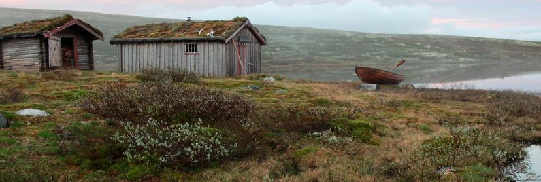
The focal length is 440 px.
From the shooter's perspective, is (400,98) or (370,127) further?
(400,98)

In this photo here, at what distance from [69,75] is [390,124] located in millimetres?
16922

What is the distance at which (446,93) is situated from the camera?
22728 millimetres

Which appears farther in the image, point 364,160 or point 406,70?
point 406,70

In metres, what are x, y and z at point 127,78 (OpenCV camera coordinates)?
(-7.42, -0.63, 23.20)

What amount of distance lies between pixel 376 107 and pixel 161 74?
399 inches

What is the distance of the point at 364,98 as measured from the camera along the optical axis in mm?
19050

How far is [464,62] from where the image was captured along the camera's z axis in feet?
253

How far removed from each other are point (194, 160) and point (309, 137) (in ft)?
12.0

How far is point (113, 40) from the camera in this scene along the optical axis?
30947 mm

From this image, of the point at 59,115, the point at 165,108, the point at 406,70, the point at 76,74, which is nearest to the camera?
the point at 165,108

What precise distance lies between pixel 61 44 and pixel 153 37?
6414mm

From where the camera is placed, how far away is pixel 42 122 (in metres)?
10.7

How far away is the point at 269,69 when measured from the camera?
203 feet

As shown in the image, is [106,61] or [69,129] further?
[106,61]

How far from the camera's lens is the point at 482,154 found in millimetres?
9135

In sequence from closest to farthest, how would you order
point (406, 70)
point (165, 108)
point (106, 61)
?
point (165, 108)
point (406, 70)
point (106, 61)

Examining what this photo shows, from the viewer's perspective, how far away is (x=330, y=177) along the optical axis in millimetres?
7630

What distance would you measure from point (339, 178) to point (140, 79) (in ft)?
52.0

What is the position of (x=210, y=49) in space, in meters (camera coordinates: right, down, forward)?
(-3.80, -2.65, 28.32)

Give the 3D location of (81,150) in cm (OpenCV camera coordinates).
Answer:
(-342, 108, 814)

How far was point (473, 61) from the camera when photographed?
7784 cm

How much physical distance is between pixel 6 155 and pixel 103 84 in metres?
12.2
